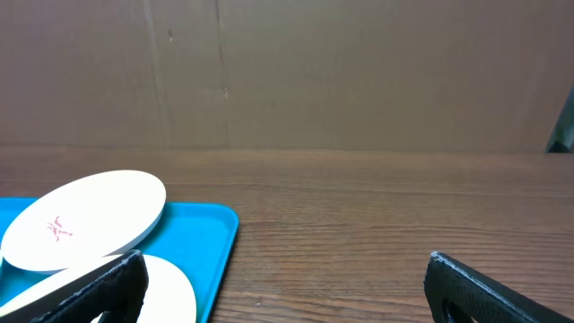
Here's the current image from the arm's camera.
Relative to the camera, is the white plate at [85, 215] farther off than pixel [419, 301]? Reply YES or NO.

YES

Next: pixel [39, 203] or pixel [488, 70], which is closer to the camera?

pixel [39, 203]

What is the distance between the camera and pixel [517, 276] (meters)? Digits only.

0.308

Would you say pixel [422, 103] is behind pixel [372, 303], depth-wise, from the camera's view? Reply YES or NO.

YES

